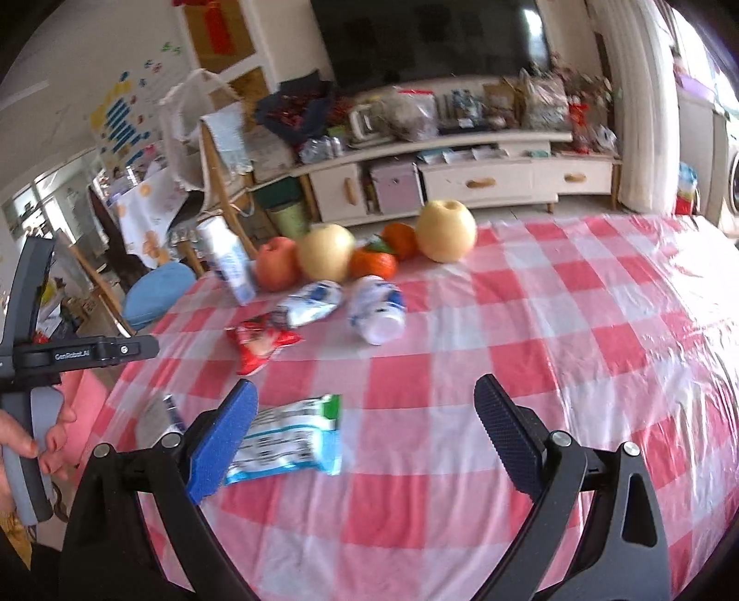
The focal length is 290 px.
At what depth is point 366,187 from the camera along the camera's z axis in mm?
1350

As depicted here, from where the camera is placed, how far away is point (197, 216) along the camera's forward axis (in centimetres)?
124.6

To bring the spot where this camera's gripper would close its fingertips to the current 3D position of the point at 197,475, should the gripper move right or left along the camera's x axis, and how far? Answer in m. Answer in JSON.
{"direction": "left", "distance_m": 0.049}

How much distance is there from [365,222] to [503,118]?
93.7 centimetres

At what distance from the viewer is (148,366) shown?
13.59 inches

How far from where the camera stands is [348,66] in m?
1.097

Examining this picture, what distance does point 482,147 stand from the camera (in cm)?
115.4

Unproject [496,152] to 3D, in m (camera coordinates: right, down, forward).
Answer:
(0.632, -0.720, 1.124)

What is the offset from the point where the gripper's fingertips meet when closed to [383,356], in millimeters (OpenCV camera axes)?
(16, 15, 136)

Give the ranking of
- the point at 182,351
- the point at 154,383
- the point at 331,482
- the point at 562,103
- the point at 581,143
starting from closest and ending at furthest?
the point at 331,482, the point at 154,383, the point at 182,351, the point at 562,103, the point at 581,143

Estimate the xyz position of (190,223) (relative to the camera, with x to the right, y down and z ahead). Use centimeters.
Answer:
(-92.4, -41.3, 125.2)

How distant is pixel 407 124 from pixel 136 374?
130.1 centimetres

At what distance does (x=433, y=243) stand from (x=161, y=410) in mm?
357

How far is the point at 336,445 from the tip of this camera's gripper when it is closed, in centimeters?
9.8

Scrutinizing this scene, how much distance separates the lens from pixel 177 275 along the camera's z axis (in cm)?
69.7

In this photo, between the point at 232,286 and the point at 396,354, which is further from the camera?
the point at 232,286

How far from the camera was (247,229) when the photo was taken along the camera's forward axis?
5.258ft

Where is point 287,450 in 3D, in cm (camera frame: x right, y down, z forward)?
(-5.7, 10.8, 17.9)

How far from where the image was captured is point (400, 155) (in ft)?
4.185

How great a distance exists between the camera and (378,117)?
1185 millimetres

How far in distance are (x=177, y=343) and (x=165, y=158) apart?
1.334 m

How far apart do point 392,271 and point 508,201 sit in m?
1.198

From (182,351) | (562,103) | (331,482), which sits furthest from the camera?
(562,103)

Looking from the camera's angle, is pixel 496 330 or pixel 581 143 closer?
pixel 496 330

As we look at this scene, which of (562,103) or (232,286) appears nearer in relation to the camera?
(232,286)

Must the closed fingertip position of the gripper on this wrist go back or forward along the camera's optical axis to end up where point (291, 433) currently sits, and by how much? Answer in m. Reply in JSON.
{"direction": "forward", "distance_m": 0.058}

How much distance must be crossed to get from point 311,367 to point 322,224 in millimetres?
1313
